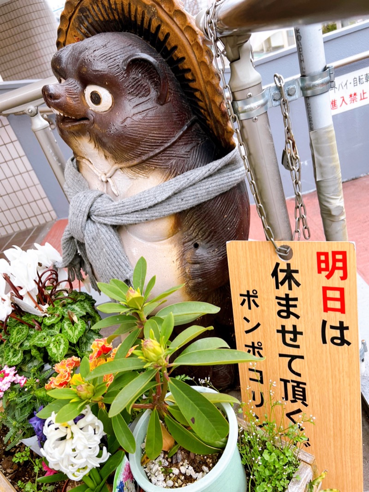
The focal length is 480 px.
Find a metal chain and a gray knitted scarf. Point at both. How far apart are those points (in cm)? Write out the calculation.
Metal chain: at (293, 165), depth ≈ 87.9 cm
Gray knitted scarf: at (140, 207), depth ≈ 106.2 cm
Gap across the image ≈ 30.0 cm
Depth gap = 106.2 - 87.9 = 18.3 cm
Distance = √(gap across the image² + depth gap²) = √(30.0² + 18.3²) = 35.1 cm
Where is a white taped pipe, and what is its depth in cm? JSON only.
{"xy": [323, 136], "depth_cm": 97.7}
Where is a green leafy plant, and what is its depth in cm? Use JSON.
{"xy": [153, 374], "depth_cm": 78.0}
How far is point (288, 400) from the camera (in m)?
1.006
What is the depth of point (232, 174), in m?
1.110
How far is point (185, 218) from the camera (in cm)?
110.8
